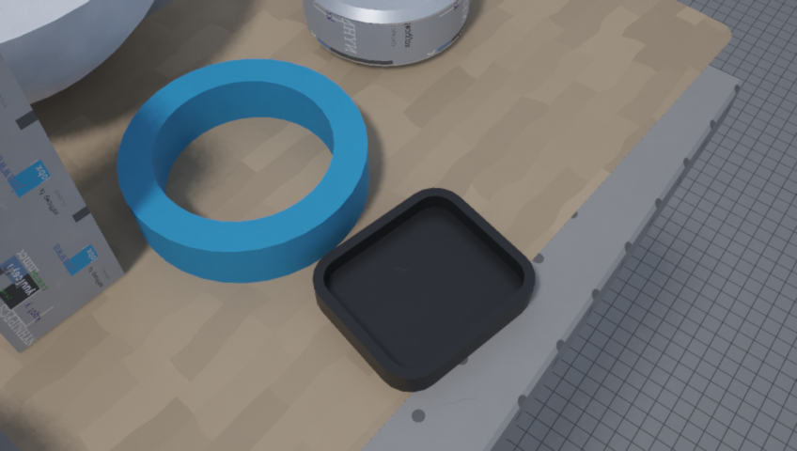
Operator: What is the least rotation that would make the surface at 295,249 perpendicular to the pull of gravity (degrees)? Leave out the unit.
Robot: 90
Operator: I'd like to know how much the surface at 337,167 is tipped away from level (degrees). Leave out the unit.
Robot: 0
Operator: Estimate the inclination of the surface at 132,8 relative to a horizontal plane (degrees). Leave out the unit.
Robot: 68
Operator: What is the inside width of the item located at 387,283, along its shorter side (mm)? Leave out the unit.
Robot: 57
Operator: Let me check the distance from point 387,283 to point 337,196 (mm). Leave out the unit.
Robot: 40
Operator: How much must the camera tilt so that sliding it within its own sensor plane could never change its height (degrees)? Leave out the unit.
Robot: 34
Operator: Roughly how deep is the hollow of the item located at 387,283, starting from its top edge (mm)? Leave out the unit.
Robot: 8
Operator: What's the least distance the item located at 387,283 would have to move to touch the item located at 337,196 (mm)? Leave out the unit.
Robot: 6
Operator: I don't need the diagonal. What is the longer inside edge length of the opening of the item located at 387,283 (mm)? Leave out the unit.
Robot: 65
